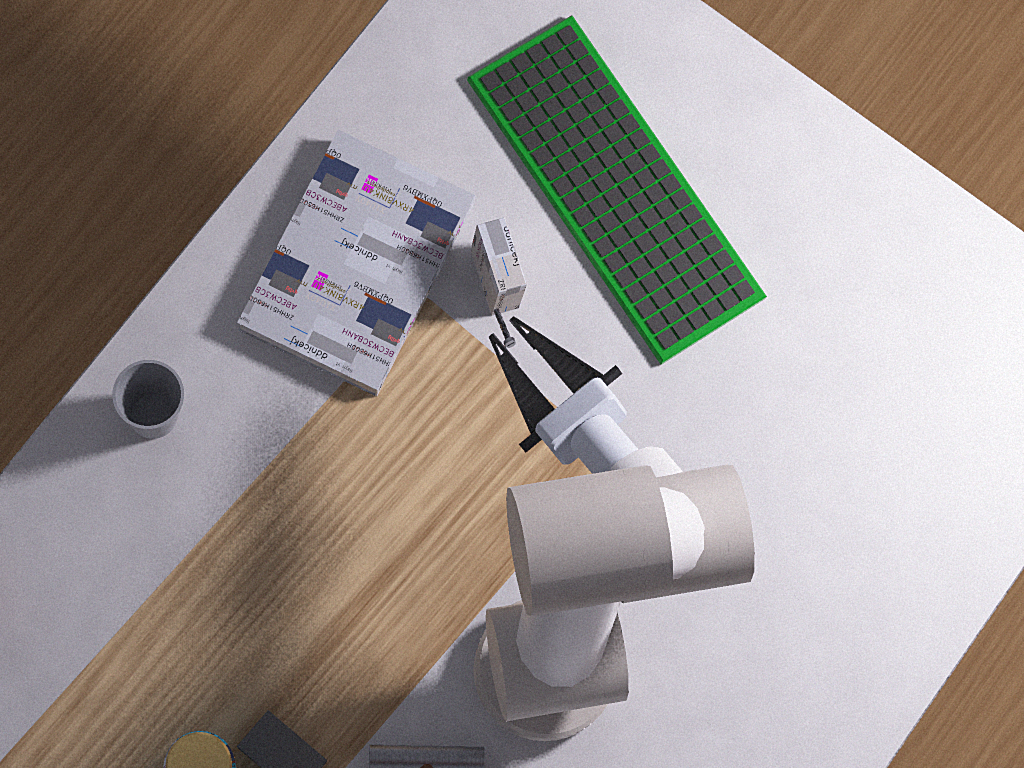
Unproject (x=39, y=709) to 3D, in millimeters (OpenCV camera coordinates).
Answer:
(-453, 312, 2411)

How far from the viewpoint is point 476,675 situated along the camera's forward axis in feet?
7.949

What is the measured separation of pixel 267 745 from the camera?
7.869ft

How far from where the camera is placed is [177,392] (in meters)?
2.430

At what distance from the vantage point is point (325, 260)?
2.508m

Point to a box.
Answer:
[498, 266]

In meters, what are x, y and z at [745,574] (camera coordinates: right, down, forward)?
(0.202, 0.165, 2.177)

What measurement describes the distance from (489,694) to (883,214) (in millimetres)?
650

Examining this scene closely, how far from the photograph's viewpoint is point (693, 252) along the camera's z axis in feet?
8.384

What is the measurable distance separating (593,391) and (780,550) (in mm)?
346

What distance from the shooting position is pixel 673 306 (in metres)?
2.541

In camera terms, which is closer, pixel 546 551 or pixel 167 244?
pixel 546 551

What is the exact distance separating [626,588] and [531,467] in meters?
0.526

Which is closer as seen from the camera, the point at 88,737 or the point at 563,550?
the point at 563,550

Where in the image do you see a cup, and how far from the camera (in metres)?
(149, 397), 2.487 metres

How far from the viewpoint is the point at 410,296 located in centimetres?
250.7

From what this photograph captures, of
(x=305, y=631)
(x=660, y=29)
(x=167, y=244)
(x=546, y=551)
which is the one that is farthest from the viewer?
(x=167, y=244)

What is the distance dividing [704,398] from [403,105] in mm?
431

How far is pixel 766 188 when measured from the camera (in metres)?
2.596
